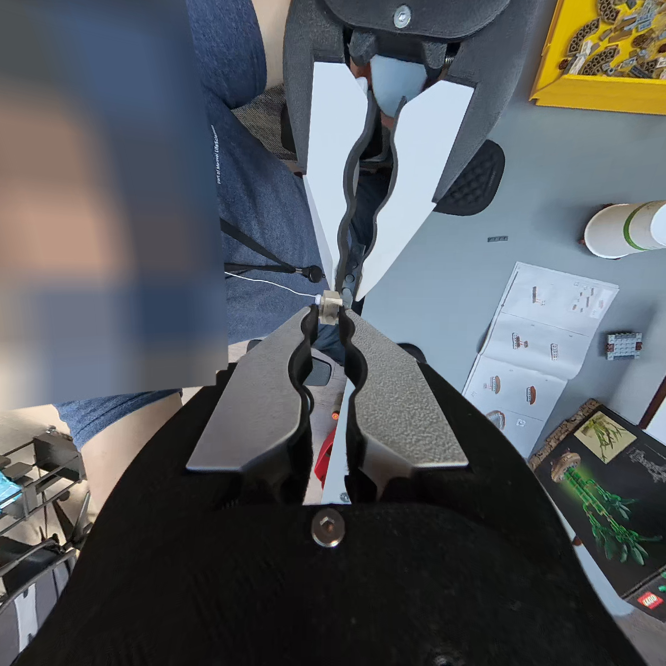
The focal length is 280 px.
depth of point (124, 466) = 0.286 m.
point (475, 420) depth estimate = 0.075 m.
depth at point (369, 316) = 0.615 m.
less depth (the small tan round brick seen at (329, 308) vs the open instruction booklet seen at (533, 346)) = The small tan round brick.
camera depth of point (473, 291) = 0.558 m.
